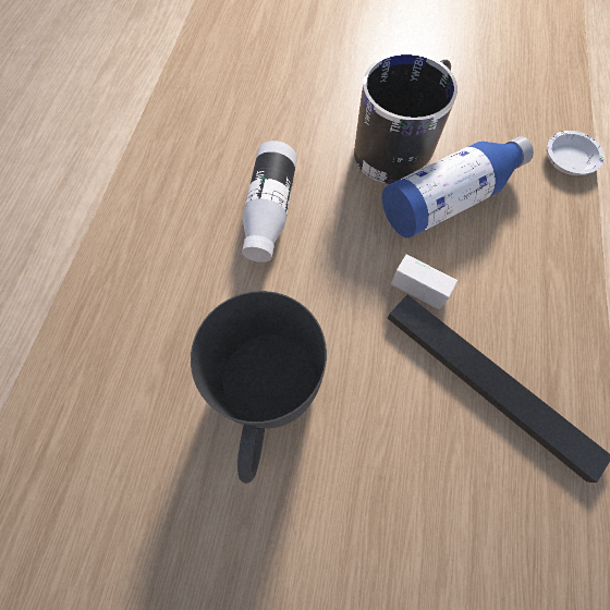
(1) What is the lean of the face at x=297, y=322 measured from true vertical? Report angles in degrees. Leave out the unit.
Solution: 3
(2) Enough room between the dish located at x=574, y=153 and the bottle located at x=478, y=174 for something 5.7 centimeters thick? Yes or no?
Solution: no
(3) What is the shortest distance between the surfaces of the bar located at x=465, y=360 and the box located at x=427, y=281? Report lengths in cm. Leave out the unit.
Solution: 0.8
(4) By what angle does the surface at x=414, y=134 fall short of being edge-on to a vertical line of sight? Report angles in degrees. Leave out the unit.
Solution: 0
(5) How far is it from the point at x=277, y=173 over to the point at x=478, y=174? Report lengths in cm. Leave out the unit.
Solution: 20.0
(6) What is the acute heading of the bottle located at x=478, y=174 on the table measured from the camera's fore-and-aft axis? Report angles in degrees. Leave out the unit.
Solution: 62
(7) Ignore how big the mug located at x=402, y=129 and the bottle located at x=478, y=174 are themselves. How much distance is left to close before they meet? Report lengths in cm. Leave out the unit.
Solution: 1.2
